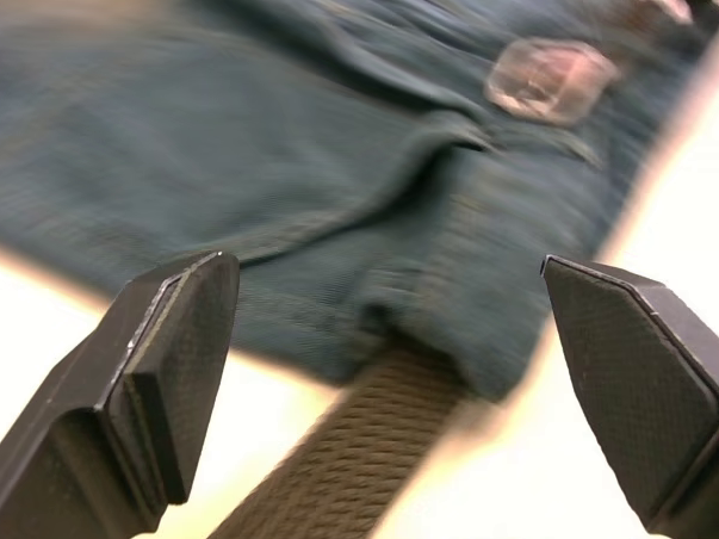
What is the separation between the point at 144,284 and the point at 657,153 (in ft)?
1.01

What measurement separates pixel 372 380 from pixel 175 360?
0.12m

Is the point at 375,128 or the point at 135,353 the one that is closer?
the point at 135,353

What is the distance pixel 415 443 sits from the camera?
6.42 inches

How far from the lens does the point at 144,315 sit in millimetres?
62

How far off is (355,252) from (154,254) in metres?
0.08

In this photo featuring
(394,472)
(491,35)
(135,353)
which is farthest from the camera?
(491,35)

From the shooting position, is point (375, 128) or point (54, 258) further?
point (375, 128)

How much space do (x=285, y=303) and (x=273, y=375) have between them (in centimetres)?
2.7

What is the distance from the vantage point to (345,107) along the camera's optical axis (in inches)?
9.90

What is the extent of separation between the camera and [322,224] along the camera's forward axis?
20.3 cm

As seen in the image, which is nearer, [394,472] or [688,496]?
[688,496]

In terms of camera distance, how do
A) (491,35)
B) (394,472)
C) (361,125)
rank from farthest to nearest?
(491,35) > (361,125) > (394,472)

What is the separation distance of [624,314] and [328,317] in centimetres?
11.9

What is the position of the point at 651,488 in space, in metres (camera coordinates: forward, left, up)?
(0.064, -0.040, -0.030)

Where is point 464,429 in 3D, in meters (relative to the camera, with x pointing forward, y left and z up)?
(0.172, -0.038, -0.059)

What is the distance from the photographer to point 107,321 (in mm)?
61

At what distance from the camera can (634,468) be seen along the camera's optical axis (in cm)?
6.8

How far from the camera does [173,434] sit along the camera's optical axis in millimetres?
60

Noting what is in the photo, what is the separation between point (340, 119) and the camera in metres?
0.24

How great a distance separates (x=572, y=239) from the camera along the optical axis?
0.17 meters

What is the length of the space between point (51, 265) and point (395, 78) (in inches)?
7.89

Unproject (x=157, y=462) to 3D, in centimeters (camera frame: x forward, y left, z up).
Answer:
(6.1, 2.7, -2.5)
